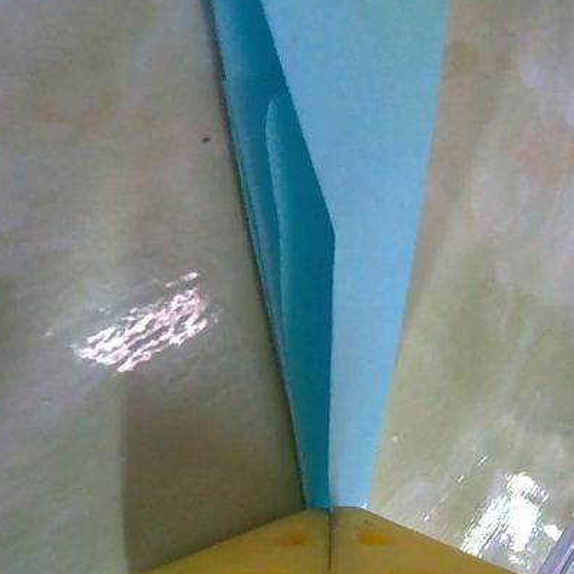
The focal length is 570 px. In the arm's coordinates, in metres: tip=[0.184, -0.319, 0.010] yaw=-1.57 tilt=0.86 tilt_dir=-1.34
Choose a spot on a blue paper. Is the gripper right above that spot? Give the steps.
Blue paper: pixel (332, 66)
Where the gripper would land: (330, 501)
Error right in the image: about -0.004 m
Error up in the image: about 0.066 m
Image right, in the arm's axes = (cos(yaw), sin(yaw)) = (cos(-1.57), sin(-1.57)) = (0.001, -1.000)
Image up, in the arm's axes = (-sin(yaw), cos(yaw)) = (1.000, 0.001)
Move = error right * image right + error up * image up = -0.004 * (0.001, -1.000) + 0.066 * (1.000, 0.001) = (0.066, 0.004) m
Goal = tip + move = (0.184, -0.319) + (0.066, 0.004) = (0.250, -0.315) m
Distance to move = sqrt(0.066^2 + 0.004^2) = 0.066 m
Lined up (within 0.02 m)? 0.066 >= 0.02, so no
